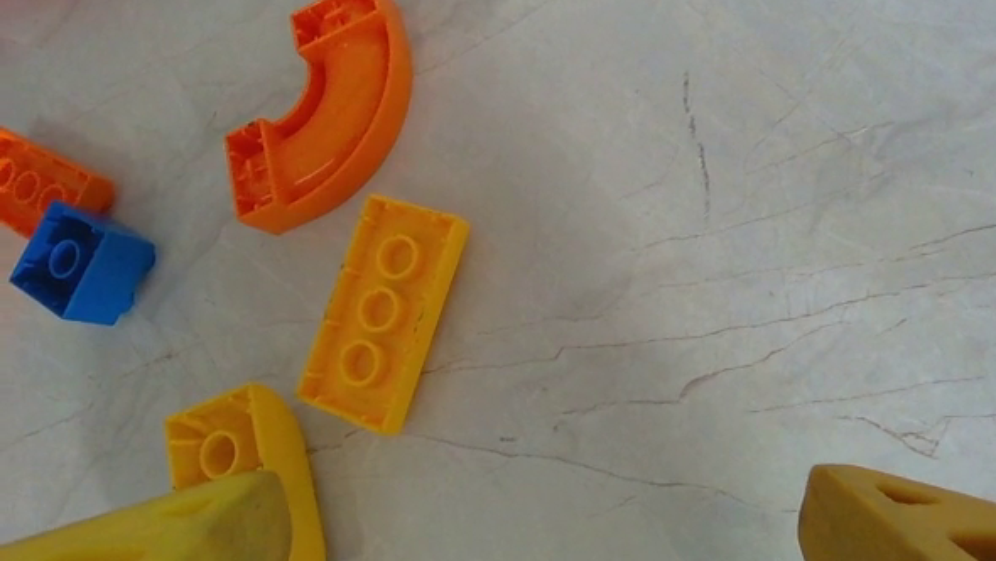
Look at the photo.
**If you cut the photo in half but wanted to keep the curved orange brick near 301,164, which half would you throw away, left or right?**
Right

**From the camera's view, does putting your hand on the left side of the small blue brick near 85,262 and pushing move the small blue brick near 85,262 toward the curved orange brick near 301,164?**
Yes

